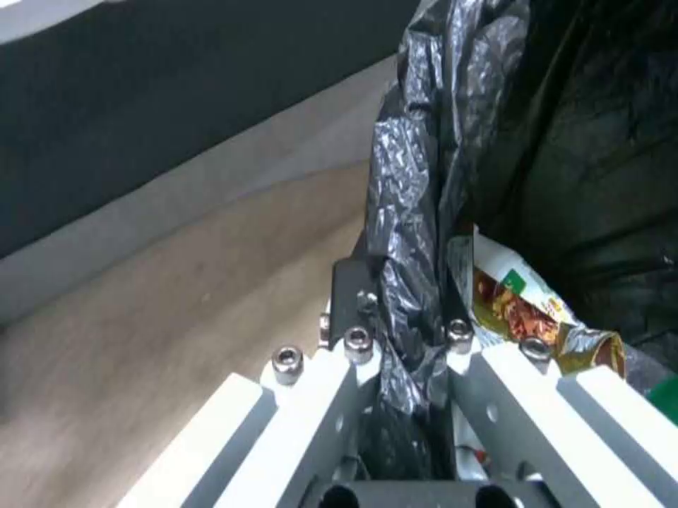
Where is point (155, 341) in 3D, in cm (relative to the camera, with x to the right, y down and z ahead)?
(-25.9, 9.4, 49.0)

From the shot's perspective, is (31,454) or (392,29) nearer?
(392,29)

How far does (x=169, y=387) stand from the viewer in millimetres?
457

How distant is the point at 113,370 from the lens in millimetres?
474

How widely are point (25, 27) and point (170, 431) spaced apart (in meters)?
0.374

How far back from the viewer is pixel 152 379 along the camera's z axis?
46.4 cm

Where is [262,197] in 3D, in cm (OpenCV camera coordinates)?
(-12.1, -7.0, 56.6)

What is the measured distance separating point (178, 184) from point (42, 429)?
0.302m

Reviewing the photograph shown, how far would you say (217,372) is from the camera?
46.3cm

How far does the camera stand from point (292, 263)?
519 millimetres

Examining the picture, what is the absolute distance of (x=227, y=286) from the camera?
518 mm

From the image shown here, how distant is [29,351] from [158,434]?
245 mm

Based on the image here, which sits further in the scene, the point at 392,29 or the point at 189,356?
the point at 189,356

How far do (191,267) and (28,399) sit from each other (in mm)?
249

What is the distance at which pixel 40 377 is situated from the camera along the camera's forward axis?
0.478 m

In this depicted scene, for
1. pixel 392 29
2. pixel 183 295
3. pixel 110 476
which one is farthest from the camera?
pixel 183 295

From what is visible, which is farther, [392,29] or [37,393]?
[37,393]

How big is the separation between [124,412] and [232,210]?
0.267 metres

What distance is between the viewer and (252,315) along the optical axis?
49.4 centimetres

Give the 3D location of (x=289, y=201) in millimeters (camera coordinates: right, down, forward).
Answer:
(-74, -65, 556)

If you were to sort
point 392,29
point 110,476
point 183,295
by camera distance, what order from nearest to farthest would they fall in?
1. point 392,29
2. point 110,476
3. point 183,295

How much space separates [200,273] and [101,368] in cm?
16.4

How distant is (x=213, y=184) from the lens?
530 mm
